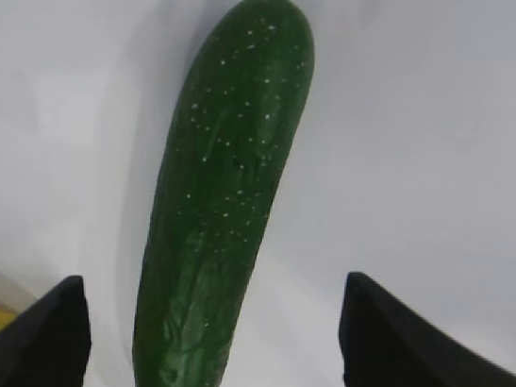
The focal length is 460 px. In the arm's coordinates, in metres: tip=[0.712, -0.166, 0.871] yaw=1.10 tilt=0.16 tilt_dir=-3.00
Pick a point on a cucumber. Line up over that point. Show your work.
Cucumber: at (224, 227)
Spot straight below the gripper: (219, 251)
Error right in the image ≈ 0.001 m
Error up in the image ≈ 0.009 m
Image right, in the arm's axes = (cos(yaw), sin(yaw)) = (cos(1.10), sin(1.10)) = (0.454, 0.891)
Image up, in the arm's axes = (-sin(yaw), cos(yaw)) = (-0.891, 0.454)
Move = error right * image right + error up * image up = 0.001 * (0.454, 0.891) + 0.009 * (-0.891, 0.454) = (-0.008, 0.005) m
New position = tip + move = (0.712, -0.166) + (-0.008, 0.005) = (0.704, -0.161) m
Distance to move = sqrt((-0.008)^2 + 0.005^2) = 0.009 m
Lined up to begin with (within 0.02 m)? 0.009 < 0.02, so yes
